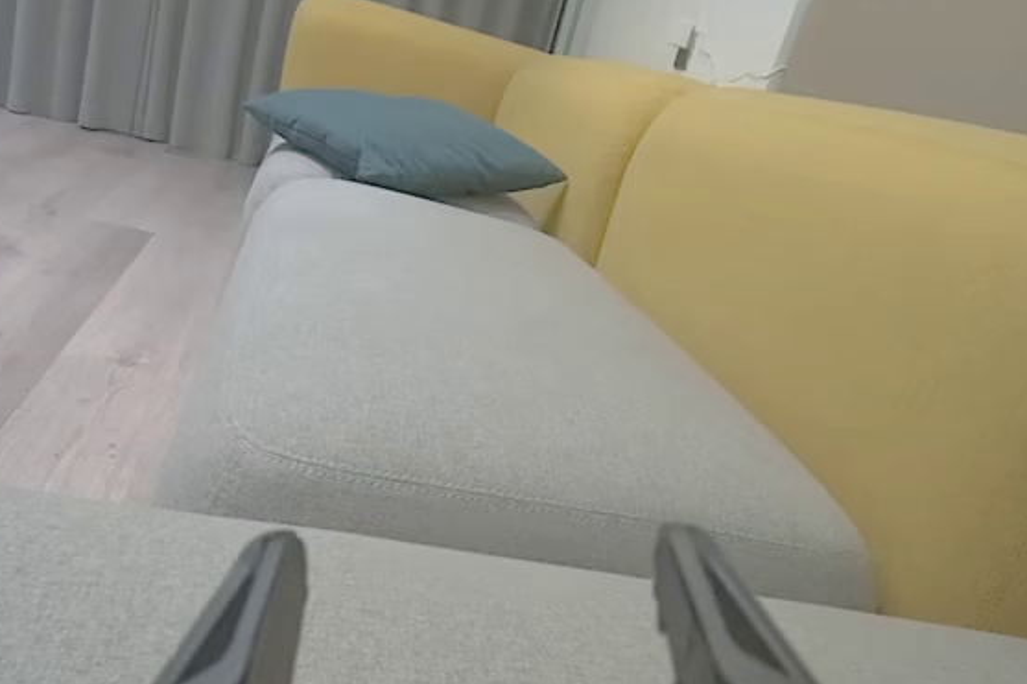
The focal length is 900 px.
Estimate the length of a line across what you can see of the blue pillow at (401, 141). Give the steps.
Physical span: about 65.3 cm
Edge pixels: (246, 105), (563, 180)
Span in the image = sqrt((563 - 246)^2 + (180 - 105)^2) = 326 px
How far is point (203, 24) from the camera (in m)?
3.317
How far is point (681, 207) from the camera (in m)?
1.338
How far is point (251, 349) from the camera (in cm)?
74.0
